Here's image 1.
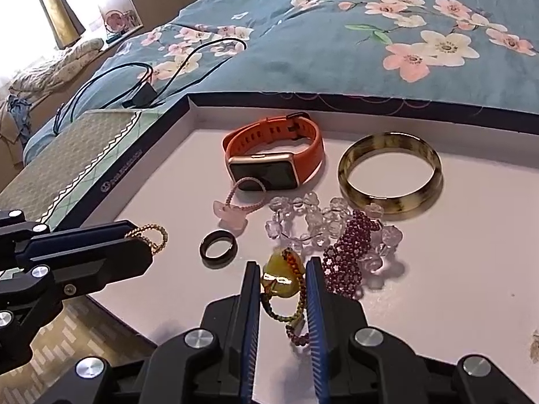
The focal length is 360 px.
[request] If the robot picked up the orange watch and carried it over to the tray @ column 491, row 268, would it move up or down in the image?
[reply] down
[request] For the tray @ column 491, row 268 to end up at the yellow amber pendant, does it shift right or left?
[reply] left
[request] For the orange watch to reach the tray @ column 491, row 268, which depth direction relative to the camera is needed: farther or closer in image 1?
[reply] closer
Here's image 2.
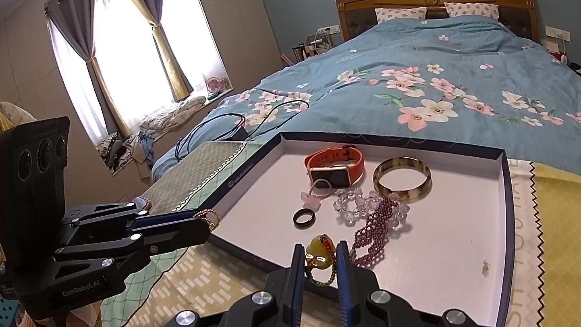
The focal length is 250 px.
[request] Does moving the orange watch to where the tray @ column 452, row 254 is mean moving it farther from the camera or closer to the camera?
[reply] closer
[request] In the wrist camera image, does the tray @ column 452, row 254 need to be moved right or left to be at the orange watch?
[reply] left
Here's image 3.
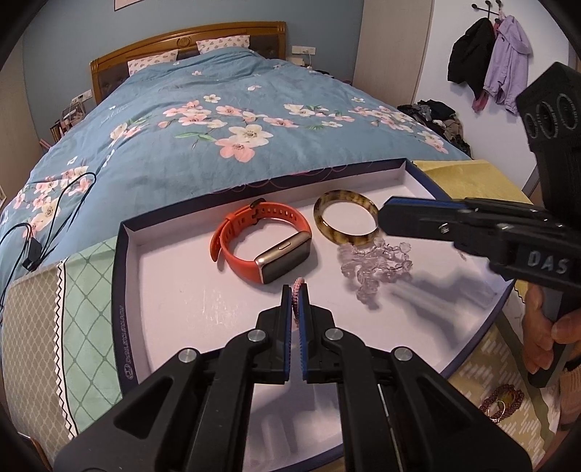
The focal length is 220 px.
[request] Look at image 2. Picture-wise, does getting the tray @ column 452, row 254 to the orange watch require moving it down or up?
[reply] up
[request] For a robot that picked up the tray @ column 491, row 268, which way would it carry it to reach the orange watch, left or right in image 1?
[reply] left
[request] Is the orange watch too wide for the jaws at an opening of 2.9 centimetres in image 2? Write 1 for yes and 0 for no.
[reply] 1
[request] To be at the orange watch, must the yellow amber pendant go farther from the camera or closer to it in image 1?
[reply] farther
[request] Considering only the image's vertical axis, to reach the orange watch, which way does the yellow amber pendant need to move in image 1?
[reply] up
